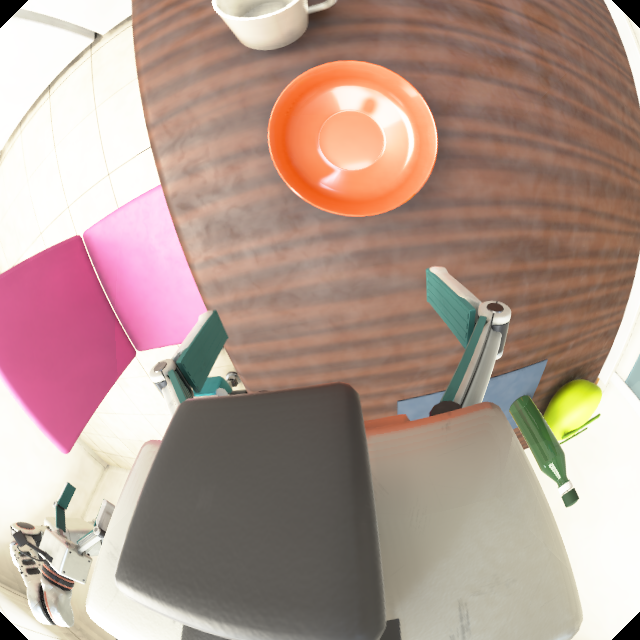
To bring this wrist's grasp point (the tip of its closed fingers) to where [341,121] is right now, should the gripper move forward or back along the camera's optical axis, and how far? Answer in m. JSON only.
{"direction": "forward", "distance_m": 0.081}

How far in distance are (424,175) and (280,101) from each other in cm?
18.1

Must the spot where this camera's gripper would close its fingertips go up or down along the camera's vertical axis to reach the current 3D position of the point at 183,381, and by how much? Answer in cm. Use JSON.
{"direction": "down", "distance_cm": 4.5}

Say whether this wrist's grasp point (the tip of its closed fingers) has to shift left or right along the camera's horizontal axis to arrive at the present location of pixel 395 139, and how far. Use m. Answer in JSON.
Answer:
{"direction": "right", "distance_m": 0.092}

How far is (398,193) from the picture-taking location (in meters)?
0.274

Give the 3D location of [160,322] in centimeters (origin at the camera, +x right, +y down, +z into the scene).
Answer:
(-52.5, 0.8, 74.9)

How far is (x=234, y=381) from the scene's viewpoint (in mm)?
1441

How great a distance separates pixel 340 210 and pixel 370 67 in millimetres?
180

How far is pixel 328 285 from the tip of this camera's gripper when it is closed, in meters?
0.206

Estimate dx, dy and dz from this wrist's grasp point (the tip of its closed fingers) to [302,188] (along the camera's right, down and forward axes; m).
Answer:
(-0.020, -0.139, 0.098)

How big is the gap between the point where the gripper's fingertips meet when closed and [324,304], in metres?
0.219

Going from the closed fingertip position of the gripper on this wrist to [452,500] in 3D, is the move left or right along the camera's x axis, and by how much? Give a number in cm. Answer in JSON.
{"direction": "right", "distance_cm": 2.2}

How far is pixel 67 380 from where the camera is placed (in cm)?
47.6

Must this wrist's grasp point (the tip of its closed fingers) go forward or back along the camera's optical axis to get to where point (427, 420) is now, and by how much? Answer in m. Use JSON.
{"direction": "back", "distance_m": 0.123}

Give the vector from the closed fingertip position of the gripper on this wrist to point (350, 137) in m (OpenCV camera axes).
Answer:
(0.037, -0.212, 0.091)

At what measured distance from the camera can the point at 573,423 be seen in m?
0.413

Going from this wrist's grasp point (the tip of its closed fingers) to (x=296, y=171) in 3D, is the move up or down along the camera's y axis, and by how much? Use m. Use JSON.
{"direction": "up", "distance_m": 0.164}

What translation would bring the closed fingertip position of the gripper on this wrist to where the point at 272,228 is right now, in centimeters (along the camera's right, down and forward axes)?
(-6.4, -11.2, 16.0)

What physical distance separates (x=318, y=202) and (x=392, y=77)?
0.586ft

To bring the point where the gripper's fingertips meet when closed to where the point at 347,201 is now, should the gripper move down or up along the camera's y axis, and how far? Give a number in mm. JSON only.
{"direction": "up", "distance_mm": 132}
